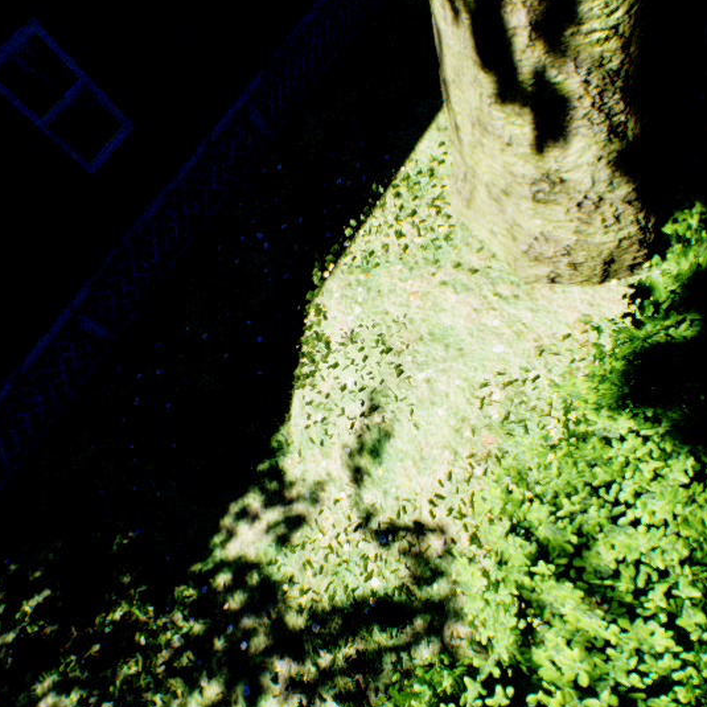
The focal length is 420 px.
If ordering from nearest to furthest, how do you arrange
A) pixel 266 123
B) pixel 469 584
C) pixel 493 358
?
pixel 469 584, pixel 493 358, pixel 266 123

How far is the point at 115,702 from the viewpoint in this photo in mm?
4529

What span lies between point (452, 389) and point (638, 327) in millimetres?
1779

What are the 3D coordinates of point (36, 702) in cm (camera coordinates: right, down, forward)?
(-374, 412, 501)

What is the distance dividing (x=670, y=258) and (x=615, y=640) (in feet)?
7.20

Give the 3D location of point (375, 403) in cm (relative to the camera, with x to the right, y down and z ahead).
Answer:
(24, 54, 447)

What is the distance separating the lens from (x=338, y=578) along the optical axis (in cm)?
420

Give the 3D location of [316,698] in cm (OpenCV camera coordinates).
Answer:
(-33, 311, 375)

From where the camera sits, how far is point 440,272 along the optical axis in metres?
4.88

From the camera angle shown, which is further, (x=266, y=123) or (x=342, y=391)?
(x=266, y=123)

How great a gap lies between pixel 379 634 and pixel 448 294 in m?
3.46

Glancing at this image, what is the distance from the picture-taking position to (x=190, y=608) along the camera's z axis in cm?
469

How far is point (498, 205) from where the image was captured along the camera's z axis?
4.31m

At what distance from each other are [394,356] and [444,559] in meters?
2.07

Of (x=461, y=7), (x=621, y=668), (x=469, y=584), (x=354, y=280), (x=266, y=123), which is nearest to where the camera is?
(x=621, y=668)

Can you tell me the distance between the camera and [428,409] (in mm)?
4147

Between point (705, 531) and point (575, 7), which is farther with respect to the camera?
point (575, 7)

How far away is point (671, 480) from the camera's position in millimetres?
2043

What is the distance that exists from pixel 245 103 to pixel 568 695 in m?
9.42

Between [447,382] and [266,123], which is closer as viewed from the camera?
[447,382]

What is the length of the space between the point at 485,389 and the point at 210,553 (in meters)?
3.67

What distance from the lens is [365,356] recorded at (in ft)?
15.5

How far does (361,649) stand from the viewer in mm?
3815
